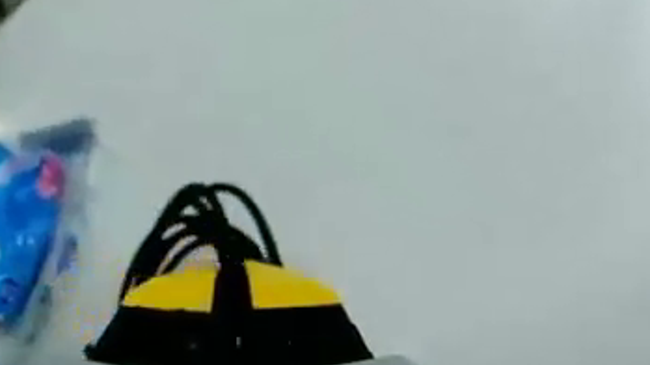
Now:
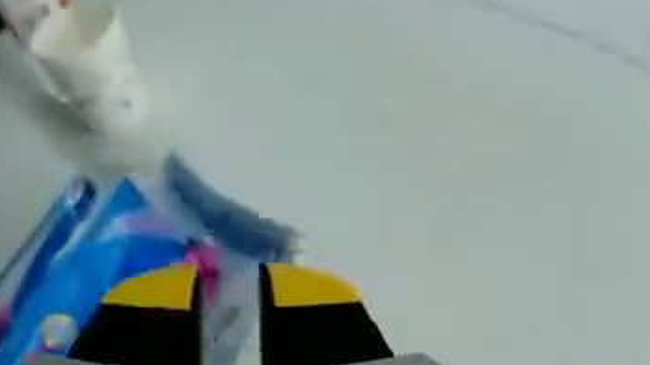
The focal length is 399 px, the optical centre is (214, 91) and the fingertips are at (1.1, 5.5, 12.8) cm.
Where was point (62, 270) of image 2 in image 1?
out of view
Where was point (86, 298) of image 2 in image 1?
out of view
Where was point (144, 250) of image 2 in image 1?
[18, 184]
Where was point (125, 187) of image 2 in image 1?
out of view
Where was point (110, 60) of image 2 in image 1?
out of view
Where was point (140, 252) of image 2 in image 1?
[16, 186]
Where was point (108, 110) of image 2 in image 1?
out of view
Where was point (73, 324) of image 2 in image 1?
out of view
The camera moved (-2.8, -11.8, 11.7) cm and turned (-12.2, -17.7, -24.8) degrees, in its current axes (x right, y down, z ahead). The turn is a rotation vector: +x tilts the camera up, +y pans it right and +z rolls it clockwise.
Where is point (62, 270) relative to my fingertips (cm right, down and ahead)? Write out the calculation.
Same point in image 1: out of view, so can't triangulate
Estimated depth ≈ 16.7 cm
Right of the camera ≈ -7.3 cm
Down from the camera ≈ 8.6 cm
From the fingertips = (right, down, depth) − fingertips = (-7.3, 8.6, 16.7) − (1.1, 5.5, 12.8) = (-8.4, 3.1, 3.9) cm
Between the fingers? no
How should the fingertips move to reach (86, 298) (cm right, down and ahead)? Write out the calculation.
Same point in image 1: out of view, so can't triangulate
Estimated depth ≈ 16.4 cm
Right of the camera ≈ -6.1 cm
Down from the camera ≈ 9.9 cm
From the fingertips = (right, down, depth) − fingertips = (-6.1, 9.9, 16.4) − (1.1, 5.5, 12.8) = (-7.2, 4.4, 3.6) cm
Between the fingers? no
